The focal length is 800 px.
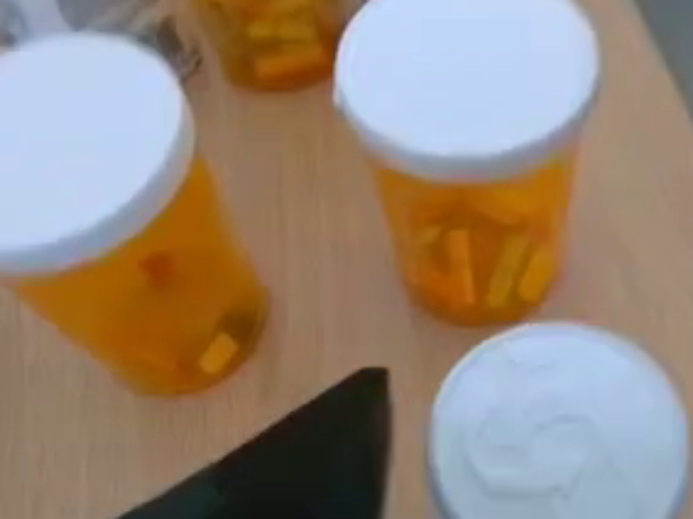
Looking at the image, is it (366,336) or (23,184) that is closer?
(23,184)

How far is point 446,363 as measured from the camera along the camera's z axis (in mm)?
176

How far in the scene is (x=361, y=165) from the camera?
8.26 inches

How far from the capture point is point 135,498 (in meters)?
0.174

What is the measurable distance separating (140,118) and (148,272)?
0.026 metres

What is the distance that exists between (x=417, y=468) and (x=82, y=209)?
0.272 feet

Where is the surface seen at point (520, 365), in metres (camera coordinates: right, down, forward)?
(0.023, 0.014, 0.100)

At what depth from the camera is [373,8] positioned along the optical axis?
140 millimetres

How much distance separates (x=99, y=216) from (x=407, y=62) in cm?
5.4

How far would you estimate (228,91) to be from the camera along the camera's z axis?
0.758 ft

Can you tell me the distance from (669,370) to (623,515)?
85 millimetres

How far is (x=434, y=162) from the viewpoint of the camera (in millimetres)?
125

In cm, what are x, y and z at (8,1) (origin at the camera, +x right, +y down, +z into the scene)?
(-7.6, -5.9, 19.8)

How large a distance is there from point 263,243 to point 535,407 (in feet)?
0.380

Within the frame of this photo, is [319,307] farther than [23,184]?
Yes

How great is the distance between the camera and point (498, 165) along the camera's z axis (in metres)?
0.124

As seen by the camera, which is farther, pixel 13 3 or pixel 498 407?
pixel 13 3

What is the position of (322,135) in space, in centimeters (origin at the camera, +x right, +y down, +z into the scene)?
(-0.5, -3.3, 21.8)

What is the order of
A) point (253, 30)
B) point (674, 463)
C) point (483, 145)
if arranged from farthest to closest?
point (253, 30) > point (483, 145) > point (674, 463)

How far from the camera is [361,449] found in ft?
0.292

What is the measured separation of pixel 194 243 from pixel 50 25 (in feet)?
0.269

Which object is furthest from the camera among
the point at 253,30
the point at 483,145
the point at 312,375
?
the point at 253,30

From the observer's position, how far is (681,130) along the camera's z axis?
19.9 cm
